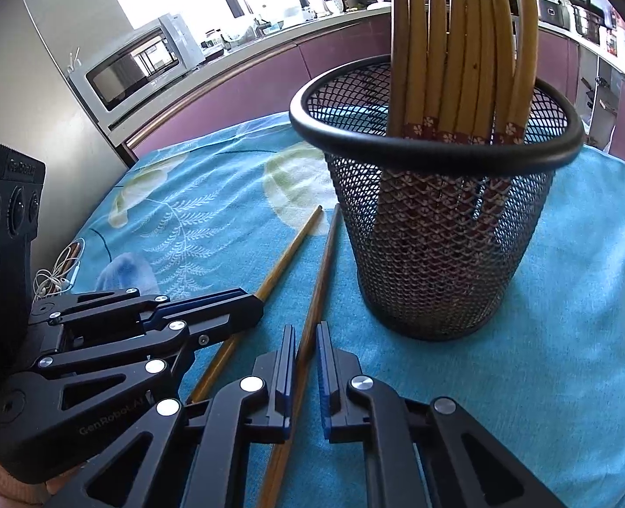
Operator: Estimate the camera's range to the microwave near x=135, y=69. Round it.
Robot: About 55 cm.
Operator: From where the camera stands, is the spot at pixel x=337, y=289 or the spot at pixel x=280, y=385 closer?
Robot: The spot at pixel x=280, y=385.
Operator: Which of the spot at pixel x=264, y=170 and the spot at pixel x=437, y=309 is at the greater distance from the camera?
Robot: The spot at pixel x=264, y=170.
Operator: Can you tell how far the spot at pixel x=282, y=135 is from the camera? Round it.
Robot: About 27 cm.
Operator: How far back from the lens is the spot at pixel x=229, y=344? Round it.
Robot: About 14 cm.
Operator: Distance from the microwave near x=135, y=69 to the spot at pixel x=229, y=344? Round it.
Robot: About 91 cm.
